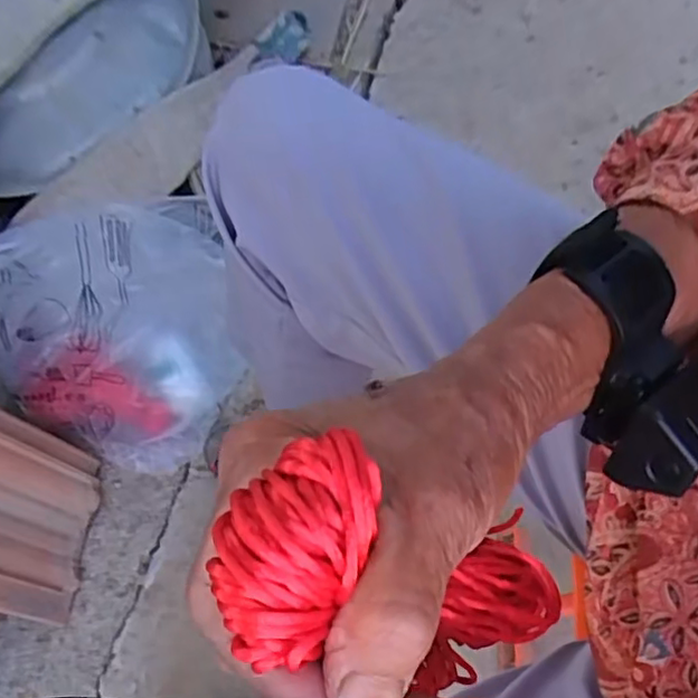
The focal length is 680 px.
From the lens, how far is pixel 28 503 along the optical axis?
29.65 inches

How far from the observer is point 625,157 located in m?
0.32

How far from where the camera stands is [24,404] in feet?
2.81

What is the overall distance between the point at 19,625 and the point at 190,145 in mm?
633

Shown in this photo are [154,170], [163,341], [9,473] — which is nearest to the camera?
[9,473]

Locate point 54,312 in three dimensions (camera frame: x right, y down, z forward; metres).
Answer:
(-0.330, -0.022, 0.830)

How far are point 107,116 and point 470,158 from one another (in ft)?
2.11

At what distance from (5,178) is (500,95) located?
668 millimetres

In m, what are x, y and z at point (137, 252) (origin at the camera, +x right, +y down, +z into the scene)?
(-0.224, -0.084, 0.801)

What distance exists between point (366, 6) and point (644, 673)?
1102 millimetres

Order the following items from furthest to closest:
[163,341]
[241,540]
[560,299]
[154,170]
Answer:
[154,170] → [163,341] → [560,299] → [241,540]

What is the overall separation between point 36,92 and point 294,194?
0.65 metres

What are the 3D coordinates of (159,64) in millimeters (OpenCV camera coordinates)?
(-230, -322, 989)

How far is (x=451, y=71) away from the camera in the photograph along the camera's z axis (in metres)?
1.09

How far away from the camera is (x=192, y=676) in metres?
0.68

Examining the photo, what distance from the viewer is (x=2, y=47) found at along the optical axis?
97.9 centimetres

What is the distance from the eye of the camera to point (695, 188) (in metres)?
0.27

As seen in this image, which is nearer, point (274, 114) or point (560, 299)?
point (560, 299)

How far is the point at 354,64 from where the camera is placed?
1.13 m

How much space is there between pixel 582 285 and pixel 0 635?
773mm

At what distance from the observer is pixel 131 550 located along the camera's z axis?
2.549 feet

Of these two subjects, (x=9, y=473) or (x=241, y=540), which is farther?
(x=9, y=473)
